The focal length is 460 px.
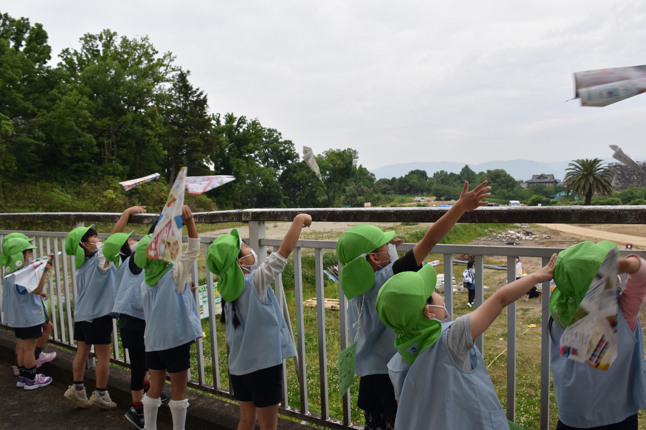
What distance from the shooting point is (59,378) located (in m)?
4.12

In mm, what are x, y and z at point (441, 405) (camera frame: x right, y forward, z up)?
(413, 1600, -669)

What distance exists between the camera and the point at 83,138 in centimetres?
2966

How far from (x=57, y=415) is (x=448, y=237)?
25.3m

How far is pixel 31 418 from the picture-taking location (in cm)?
350

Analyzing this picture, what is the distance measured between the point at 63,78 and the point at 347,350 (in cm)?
3275

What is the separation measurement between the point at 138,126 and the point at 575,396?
124 ft

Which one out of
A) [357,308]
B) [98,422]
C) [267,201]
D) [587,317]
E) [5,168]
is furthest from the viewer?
[267,201]

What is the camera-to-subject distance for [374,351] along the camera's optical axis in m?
2.07

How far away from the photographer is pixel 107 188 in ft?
105

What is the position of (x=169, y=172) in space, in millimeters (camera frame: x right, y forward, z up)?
(-14867, 44188, 4150)

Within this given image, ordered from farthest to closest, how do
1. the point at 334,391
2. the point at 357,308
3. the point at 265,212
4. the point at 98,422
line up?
the point at 334,391 > the point at 98,422 > the point at 265,212 > the point at 357,308

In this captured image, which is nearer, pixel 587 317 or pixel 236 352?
pixel 587 317

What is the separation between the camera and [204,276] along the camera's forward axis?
1416 cm

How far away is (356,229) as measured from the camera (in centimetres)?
208

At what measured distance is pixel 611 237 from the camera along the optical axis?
313 cm

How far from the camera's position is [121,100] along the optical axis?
35438 mm

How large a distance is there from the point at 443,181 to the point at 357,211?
639cm

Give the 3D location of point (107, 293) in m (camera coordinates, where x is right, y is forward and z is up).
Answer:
(-1.66, 3.52, -0.61)

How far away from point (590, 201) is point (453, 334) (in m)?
1.16

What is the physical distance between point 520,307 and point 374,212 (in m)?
11.3

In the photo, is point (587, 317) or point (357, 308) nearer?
point (587, 317)

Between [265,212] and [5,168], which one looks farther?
[5,168]
